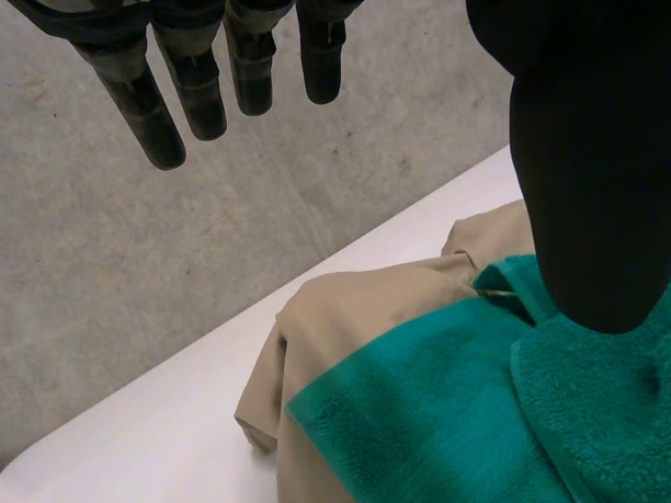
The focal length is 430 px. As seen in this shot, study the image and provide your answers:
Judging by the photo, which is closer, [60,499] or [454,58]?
[60,499]

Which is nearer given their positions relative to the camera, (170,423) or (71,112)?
(170,423)

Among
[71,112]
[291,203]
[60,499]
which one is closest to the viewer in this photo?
[60,499]

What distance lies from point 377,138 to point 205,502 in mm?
617

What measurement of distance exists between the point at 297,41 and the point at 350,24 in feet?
0.33

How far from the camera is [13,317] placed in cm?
58.1

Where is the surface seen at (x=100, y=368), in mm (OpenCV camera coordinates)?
(-349, 174, 630)

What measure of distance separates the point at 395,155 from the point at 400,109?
8.2cm

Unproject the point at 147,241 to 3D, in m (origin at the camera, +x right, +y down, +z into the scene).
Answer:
(-0.279, -0.015, 0.637)

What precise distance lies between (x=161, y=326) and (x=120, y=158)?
25.5cm

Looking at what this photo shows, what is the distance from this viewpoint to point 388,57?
75.6 centimetres

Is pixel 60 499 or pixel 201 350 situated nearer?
pixel 60 499

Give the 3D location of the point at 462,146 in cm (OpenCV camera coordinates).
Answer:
(24.6, -20.5, 83.9)

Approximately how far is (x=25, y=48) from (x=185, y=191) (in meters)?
0.26

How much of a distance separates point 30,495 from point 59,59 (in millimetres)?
539

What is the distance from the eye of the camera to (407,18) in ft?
2.50

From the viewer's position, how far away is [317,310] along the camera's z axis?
0.30m

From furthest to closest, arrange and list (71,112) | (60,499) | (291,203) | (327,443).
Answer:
1. (291,203)
2. (71,112)
3. (60,499)
4. (327,443)

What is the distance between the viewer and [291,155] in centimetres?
70.7

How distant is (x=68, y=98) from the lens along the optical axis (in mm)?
578

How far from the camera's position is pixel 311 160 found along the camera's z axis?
723 millimetres

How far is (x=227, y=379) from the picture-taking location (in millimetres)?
494

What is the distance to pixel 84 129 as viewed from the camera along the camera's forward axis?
1.934ft
